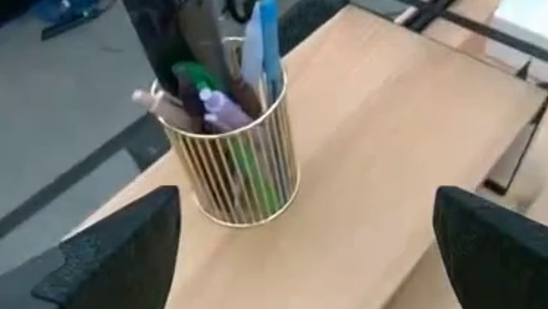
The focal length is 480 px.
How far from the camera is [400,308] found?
431 mm

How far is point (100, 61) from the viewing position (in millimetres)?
1974

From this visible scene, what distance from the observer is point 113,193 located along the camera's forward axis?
1573mm

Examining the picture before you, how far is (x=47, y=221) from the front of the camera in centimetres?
154.1

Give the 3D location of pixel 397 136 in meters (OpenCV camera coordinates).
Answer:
(0.093, -0.014, 0.359)

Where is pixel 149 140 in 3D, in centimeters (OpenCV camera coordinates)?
(-24.6, -2.8, 93.7)

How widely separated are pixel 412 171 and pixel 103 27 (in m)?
2.058

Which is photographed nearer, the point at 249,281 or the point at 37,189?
the point at 249,281

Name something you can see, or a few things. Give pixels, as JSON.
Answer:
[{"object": "wire pen cup", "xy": [231, 152]}]

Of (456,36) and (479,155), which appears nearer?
(479,155)

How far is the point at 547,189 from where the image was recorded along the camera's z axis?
481mm

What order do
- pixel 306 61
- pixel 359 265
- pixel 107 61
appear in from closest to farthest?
pixel 359 265 < pixel 306 61 < pixel 107 61

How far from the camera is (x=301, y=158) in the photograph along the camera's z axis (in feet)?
1.173

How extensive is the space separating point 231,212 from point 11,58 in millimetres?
2140

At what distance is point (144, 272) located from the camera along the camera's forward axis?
8.4 centimetres

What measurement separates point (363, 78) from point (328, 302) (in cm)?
19.0

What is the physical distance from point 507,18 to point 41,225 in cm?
147.0

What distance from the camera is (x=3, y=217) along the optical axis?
157.6 cm
